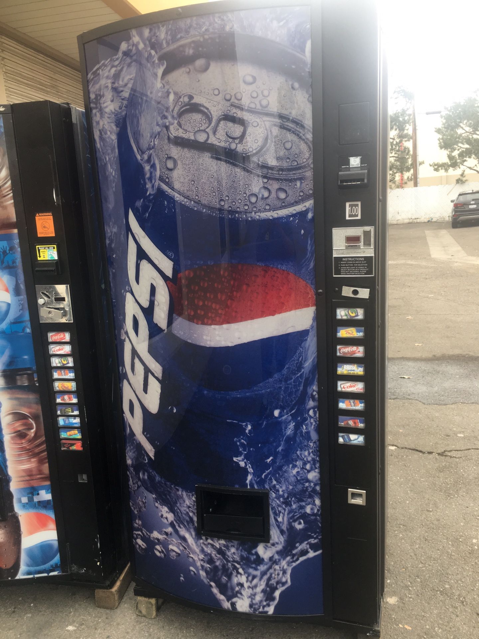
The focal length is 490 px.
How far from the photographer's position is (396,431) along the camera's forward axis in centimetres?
371

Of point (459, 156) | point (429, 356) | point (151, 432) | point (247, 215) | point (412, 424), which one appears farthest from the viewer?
point (459, 156)

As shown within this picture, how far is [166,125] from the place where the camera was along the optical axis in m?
1.60

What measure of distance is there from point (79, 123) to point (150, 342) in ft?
2.92

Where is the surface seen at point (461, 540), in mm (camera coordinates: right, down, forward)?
(1130, 1123, 2480)

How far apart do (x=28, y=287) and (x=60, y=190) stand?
402 millimetres

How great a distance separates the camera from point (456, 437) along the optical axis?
3.54 m

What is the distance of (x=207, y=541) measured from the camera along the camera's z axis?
1899 millimetres

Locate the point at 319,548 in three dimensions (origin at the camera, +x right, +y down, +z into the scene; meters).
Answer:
(0.29, 0.85, 1.80)

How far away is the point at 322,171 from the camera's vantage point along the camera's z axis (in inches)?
60.2

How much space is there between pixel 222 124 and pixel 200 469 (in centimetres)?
122

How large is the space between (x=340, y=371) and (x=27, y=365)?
1.26 m

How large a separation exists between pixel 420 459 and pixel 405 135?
84.7 ft

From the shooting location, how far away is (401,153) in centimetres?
2603

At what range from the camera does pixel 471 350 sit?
5461 mm

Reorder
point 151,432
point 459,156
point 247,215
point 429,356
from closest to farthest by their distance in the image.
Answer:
point 247,215 → point 151,432 → point 429,356 → point 459,156

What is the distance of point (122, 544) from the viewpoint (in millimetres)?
2246

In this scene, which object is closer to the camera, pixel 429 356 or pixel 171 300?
pixel 171 300

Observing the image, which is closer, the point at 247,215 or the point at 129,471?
the point at 247,215

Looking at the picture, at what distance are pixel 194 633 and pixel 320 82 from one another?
2130 millimetres

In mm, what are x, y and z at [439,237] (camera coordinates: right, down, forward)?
(6813, -2781, 16625)

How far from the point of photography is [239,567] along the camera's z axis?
1881 millimetres

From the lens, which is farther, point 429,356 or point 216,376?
point 429,356
